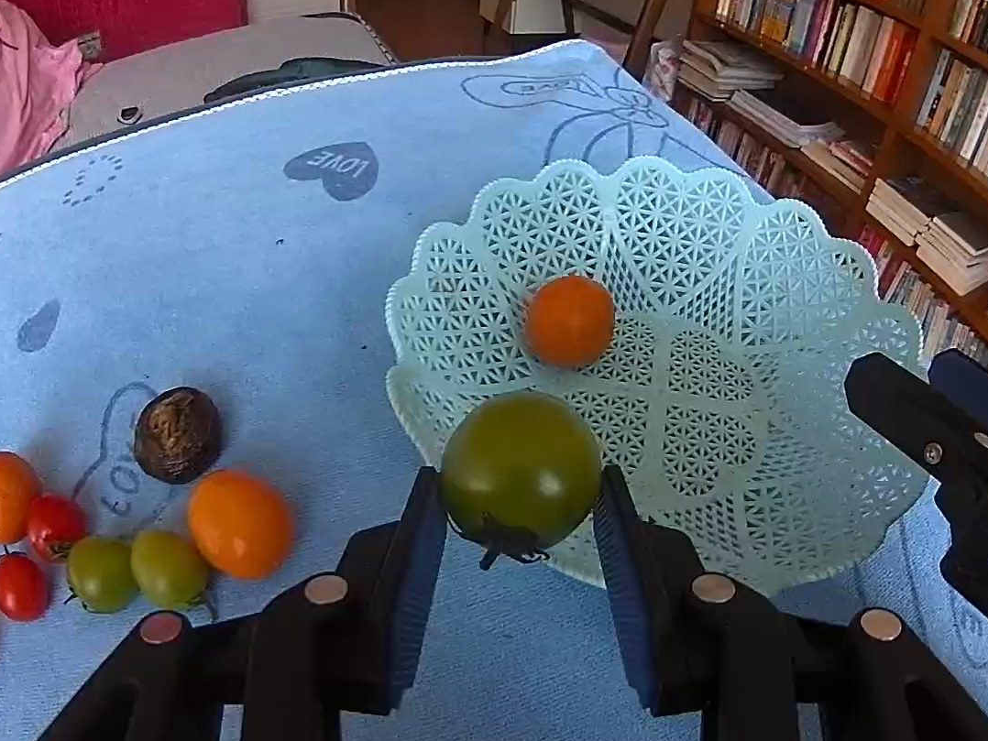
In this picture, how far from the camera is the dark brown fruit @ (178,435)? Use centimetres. 18.8 centimetres
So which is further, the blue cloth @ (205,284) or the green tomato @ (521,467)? The blue cloth
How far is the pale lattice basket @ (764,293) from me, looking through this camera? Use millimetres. 258 millimetres
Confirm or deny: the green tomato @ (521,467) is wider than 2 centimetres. Yes
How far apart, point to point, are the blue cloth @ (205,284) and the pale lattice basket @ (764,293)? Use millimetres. 289 millimetres
